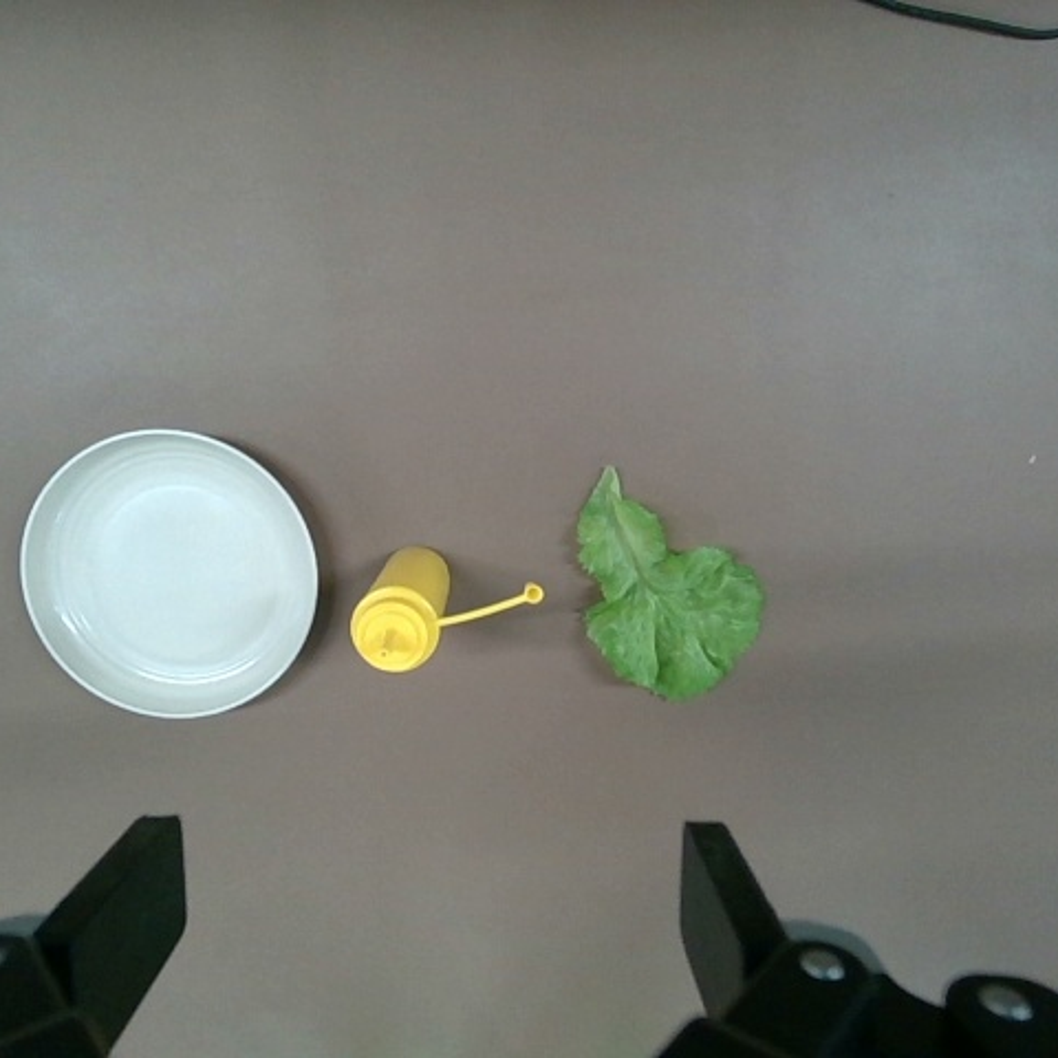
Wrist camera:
(1) Wider than 44 centimeters? I mean the plate at (x=166, y=549). Reply YES or NO.
Solution: NO
(2) Compute the depth of the leaf in camera coordinates. (Unit: cm)
Solution: About 58.8 centimeters
(3) Which of the yellow bottle and the plate at (x=166, y=549) is at the front, depth-wise?
Solution: The yellow bottle
